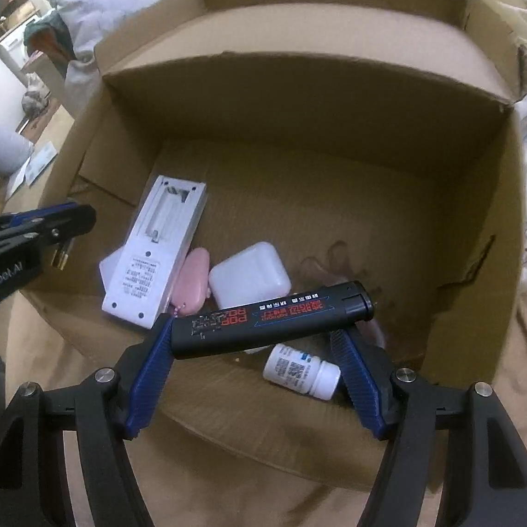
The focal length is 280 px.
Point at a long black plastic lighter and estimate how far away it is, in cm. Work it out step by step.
Pixel: (273, 313)
Edges: (264, 301), (273, 344)
Apparent span = sqrt((273 - 264)**2 + (344 - 301)**2) = 44 px
True span ~ 1.7 cm
Depth = focal length * true span / apparent span = 280 * 1.7 / 44 = 10.8 cm
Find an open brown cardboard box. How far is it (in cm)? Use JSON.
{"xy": [305, 121], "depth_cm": 17.7}
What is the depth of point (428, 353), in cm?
15.0
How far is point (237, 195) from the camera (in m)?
0.228
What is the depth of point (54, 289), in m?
0.187
